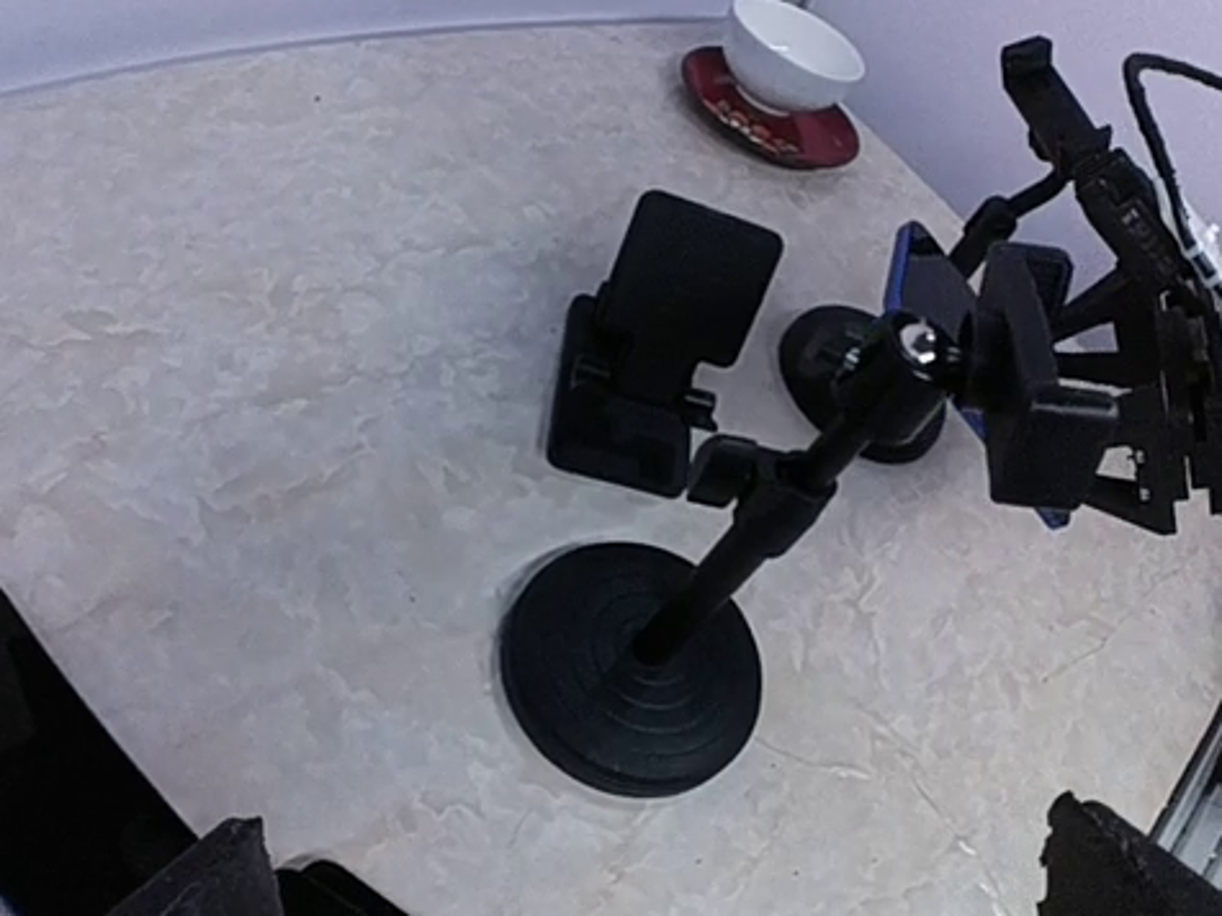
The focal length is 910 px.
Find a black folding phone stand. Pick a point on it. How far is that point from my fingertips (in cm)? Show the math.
Where the fingertips would meet: pixel (662, 872), depth ≈ 9.4 cm
Black folding phone stand: pixel (675, 307), depth ≈ 40.2 cm
Forward = object depth - fingertip depth = 40.2 - 9.4 = 30.8 cm
Right of the fingertips ≈ 1.0 cm
Down from the fingertips ≈ -10.2 cm
Straight-line distance = √(forward² + right² + down²) = √(30.8² + 1.0² + (-10.2)²) = 32.5 cm
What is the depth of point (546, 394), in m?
0.449
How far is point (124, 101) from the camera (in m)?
0.461
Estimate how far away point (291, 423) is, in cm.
38.3
